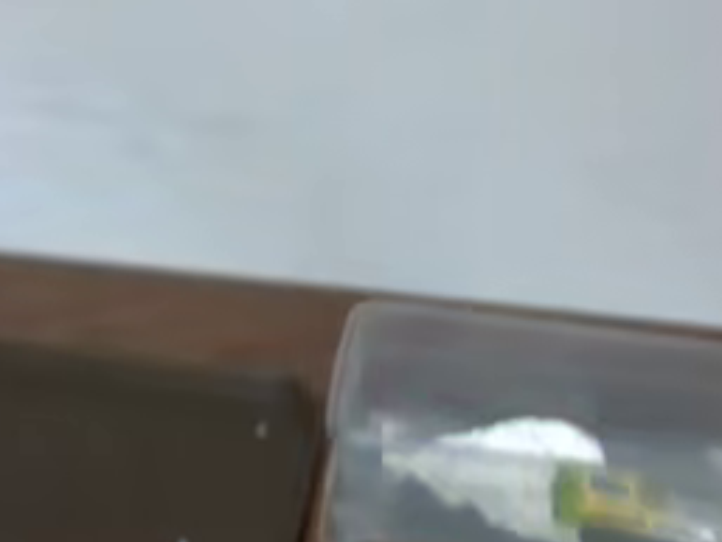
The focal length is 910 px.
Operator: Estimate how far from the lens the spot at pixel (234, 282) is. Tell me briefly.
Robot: Looks like 807 millimeters.
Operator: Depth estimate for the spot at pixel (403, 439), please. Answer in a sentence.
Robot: I'd estimate 633 millimeters.
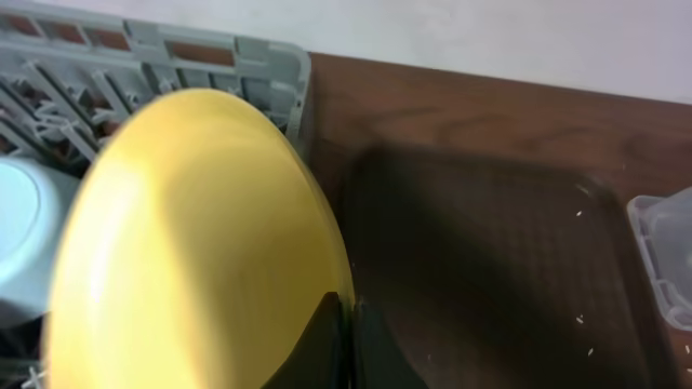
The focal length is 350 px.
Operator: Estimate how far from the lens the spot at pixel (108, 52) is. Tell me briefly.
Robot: Looks like 322 millimeters.
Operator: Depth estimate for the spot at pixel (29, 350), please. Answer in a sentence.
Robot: I'd estimate 254 millimeters.
